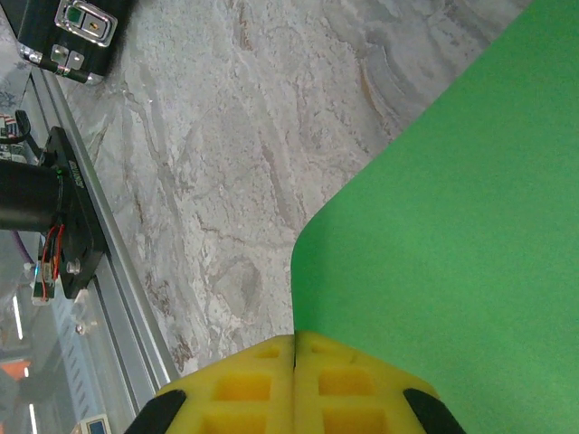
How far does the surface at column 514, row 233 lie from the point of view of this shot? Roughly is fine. Seen from the camera, the surface at column 514, row 233 lies at a depth of 10 cm.
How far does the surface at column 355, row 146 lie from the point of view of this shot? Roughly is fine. Seen from the camera, the surface at column 355, row 146 lies at a depth of 14 cm.
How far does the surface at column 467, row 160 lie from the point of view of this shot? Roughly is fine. Seen from the camera, the surface at column 467, row 160 lies at a depth of 11 cm.
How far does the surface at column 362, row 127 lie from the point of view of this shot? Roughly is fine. Seen from the camera, the surface at column 362, row 127 lies at a depth of 14 cm.
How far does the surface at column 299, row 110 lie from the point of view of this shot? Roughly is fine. Seen from the camera, the surface at column 299, row 110 lies at a depth of 16 cm.
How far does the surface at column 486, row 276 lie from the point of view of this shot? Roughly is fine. Seen from the camera, the surface at column 486, row 276 lies at a depth of 10 cm.
